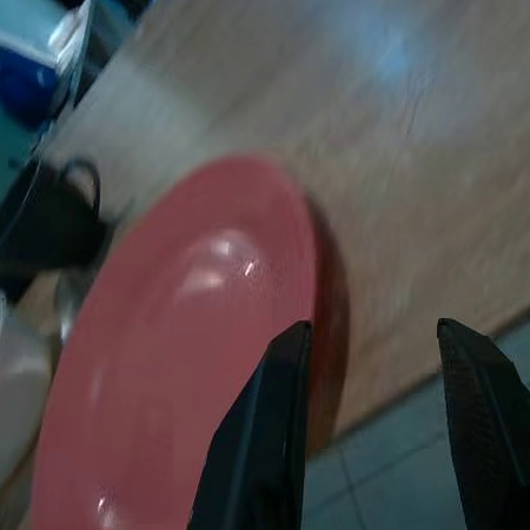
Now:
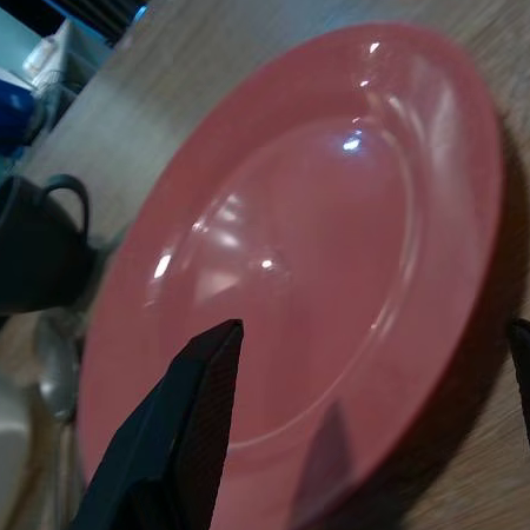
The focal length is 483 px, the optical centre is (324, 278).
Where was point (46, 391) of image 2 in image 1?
[63, 336]
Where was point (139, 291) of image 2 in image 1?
[135, 257]
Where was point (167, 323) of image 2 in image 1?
[155, 282]
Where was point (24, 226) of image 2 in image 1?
[45, 202]
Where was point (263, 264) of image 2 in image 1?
moved
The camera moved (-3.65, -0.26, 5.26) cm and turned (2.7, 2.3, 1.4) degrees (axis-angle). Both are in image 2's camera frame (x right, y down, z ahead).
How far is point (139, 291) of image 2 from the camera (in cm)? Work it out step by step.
In image 1: (135, 257)
Lens distortion: small
Corrected for the turn = (135, 257) rotated by (-2.7, -2.3, -1.4) degrees = (112, 285)
Parallax in x = 112 - 139 = -27 px
Pixels from centre = 112 - 324 = -212 px
Depth = (focal length · move right - pixels from centre · move ahead) / parallax = (483 · (-3.65) - (-212) · 5.26) / (-27) = (-1762.95 - (-1115.12)) / (-27) = -647.83 / (-27) = 24.0 cm
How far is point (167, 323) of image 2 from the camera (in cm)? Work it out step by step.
In image 1: (155, 282)
Lens distortion: small
Corrected for the turn = (155, 282) rotated by (-2.7, -2.3, -1.4) degrees = (133, 309)
Parallax in x = 133 - 167 = -34 px
Pixels from centre = 133 - 324 = -191 px
Depth = (focal length · move right - pixels from centre · move ahead) / parallax = (483 · (-3.65) - (-191) · 5.26) / (-34) = (-1762.95 - (-1004.66)) / (-34) = -758.29 / (-34) = 22.3 cm
